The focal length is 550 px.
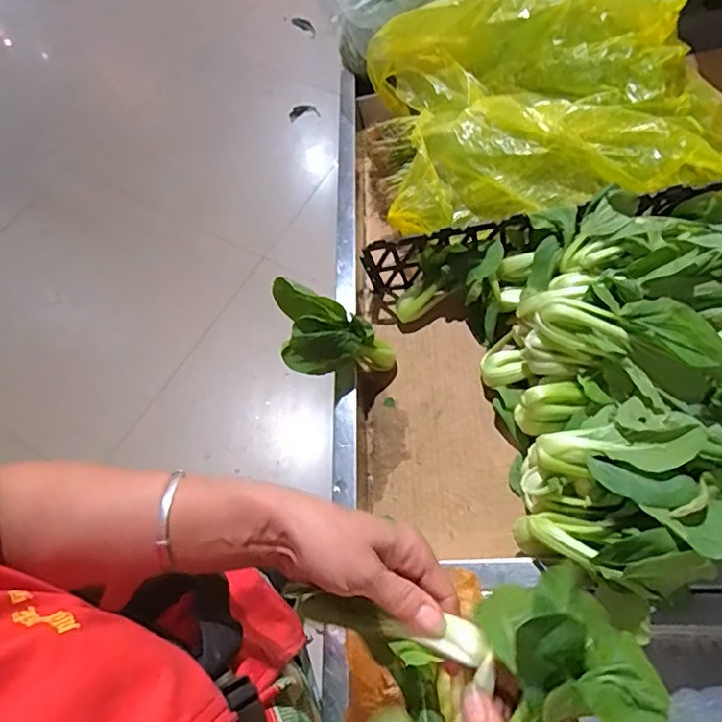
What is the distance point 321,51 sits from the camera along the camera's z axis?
6.127 ft

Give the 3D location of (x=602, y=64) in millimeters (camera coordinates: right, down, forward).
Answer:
(279, -345, 642)

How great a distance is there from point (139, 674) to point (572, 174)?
2.083 ft

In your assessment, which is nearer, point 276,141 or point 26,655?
point 26,655

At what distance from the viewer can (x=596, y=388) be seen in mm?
543

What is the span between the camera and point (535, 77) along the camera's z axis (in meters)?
0.69

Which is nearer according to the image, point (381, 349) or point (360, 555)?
point (360, 555)

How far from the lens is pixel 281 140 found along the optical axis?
185.3cm

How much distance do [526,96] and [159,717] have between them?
0.74 m

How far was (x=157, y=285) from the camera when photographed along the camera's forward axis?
161.0 cm

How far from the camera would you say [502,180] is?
2.155ft

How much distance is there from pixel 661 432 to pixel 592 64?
17.08 inches

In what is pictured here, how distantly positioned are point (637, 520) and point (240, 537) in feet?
1.08

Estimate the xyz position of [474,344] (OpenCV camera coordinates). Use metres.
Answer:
(0.136, -0.021, 0.676)

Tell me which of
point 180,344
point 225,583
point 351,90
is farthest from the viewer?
point 180,344

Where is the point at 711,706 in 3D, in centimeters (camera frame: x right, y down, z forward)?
(29.1, 28.6, 49.4)

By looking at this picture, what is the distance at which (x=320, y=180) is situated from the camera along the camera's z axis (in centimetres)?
170.4

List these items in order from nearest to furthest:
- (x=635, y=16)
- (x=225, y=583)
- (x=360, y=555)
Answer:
(x=360, y=555) < (x=225, y=583) < (x=635, y=16)

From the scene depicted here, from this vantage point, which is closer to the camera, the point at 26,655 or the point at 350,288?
the point at 26,655

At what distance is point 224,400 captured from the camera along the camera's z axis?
1.43 meters

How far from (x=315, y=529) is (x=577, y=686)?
0.15m

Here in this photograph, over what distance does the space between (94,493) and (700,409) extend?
1.609ft

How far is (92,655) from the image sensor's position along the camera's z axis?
22.5 cm
